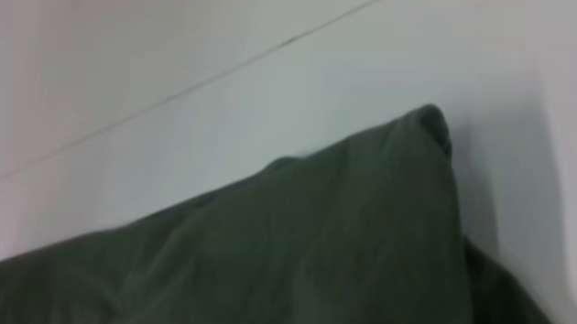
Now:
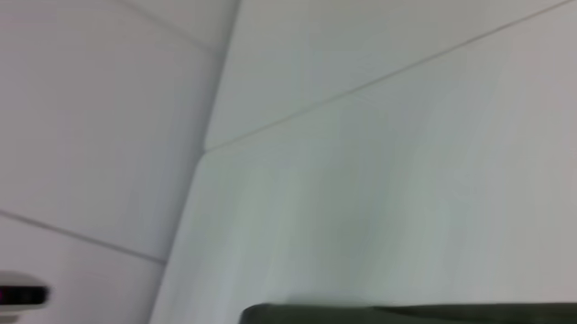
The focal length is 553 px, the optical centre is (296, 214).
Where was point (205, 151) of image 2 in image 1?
out of view
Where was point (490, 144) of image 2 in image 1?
[176, 191]
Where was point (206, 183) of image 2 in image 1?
out of view
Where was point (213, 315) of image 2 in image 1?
out of view
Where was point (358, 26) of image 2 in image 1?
[74, 82]
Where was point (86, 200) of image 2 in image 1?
out of view
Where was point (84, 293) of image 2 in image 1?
out of view
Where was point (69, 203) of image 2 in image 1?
out of view
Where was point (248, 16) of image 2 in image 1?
out of view
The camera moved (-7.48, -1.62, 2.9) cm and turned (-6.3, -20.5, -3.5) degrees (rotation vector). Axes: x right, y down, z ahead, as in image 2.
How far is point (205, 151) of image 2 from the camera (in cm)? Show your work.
Same point in image 1: out of view, so can't triangulate
Estimated depth: about 91.1 cm
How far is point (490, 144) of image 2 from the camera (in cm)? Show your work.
Same point in image 1: (176, 191)
Lens distortion: small
With the camera's turn undone = (176, 191) rotated by (6.3, 20.5, 3.5) degrees = (380, 128)
Disparity in x = 380 - 490 = -110 px
Pixels from centre = 380 - 296 = 84 px
Depth = (focal length * move right - pixels from centre * move ahead) / disparity = (553 * (-7.48) - 84 * 2.9) / (-110) = (-4136.44 - 243.6) / (-110) = -4380.04 / (-110) = 39.8 cm
